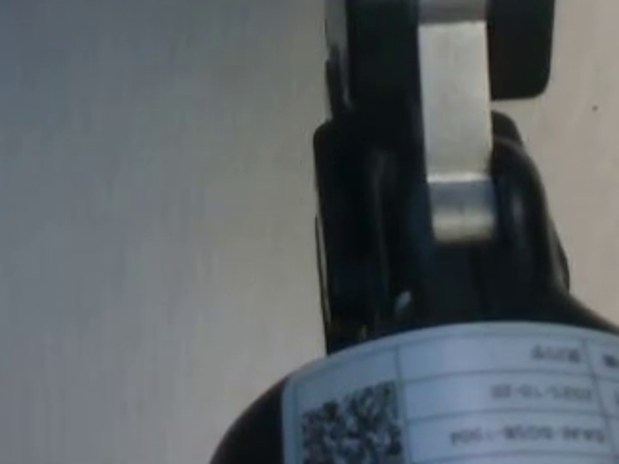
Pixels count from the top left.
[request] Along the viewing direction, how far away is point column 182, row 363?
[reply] Around 500mm.
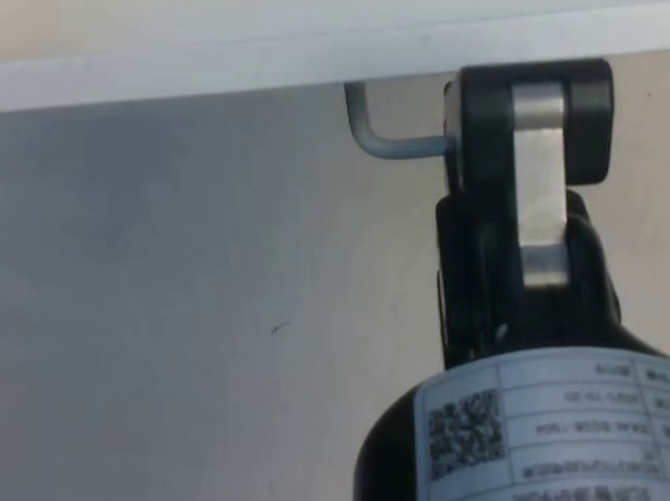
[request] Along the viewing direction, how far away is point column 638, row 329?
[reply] Around 560mm.
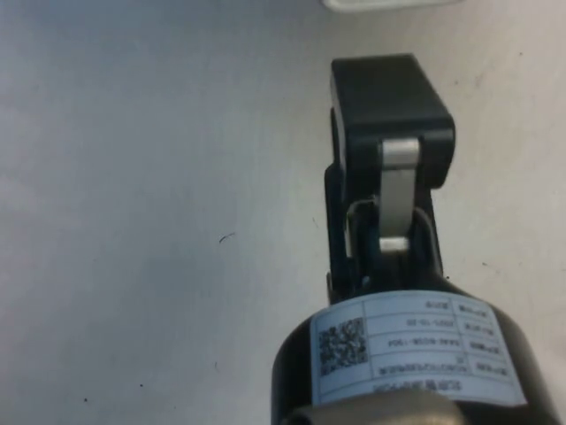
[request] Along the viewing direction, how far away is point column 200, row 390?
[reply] Around 519mm.
